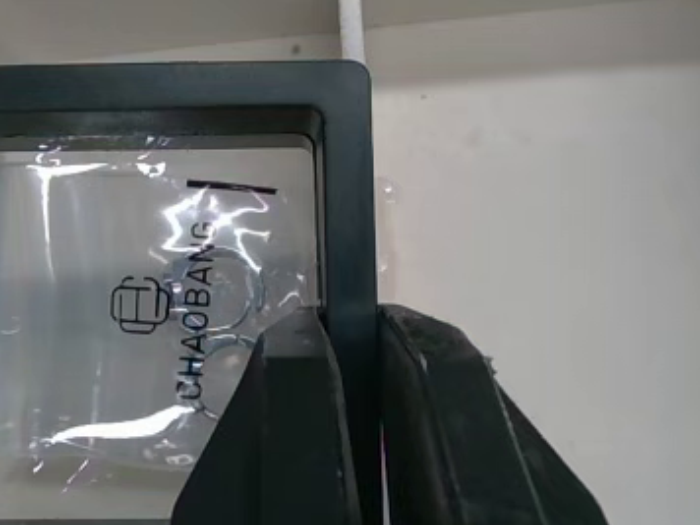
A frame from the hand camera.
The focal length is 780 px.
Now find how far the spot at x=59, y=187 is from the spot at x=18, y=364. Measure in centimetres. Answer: 2.5
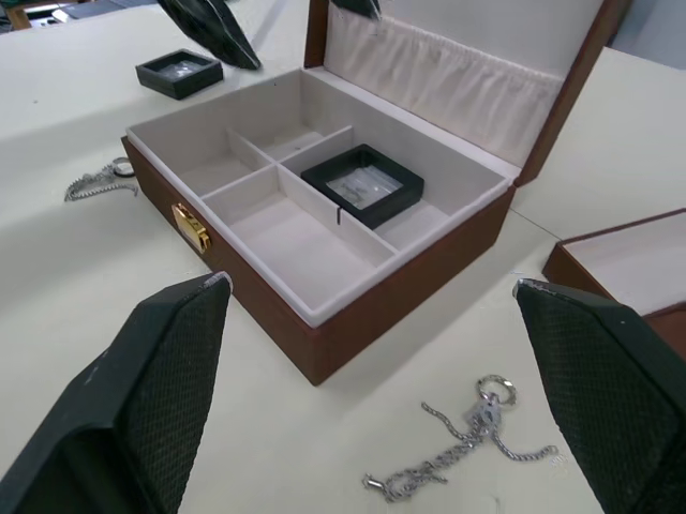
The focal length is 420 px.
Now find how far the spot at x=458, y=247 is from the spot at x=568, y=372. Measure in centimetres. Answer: 17.9
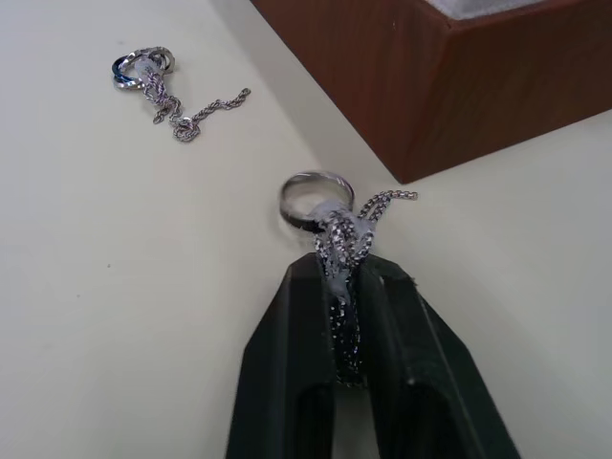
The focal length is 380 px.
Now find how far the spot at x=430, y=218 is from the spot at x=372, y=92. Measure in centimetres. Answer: 4.3
